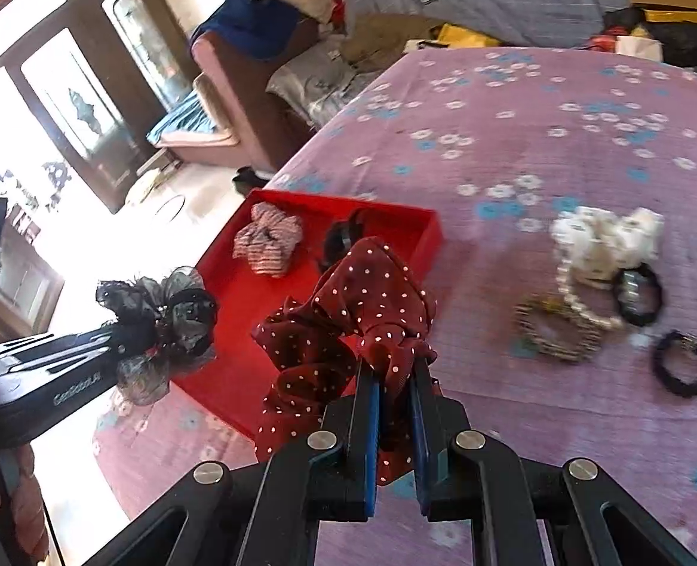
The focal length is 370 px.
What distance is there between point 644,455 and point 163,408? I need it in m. 0.423
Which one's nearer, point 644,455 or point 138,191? point 644,455
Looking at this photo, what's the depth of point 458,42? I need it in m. 1.236
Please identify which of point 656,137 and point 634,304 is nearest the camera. point 634,304
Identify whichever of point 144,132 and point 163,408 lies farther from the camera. point 144,132
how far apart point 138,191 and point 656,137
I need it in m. 2.634
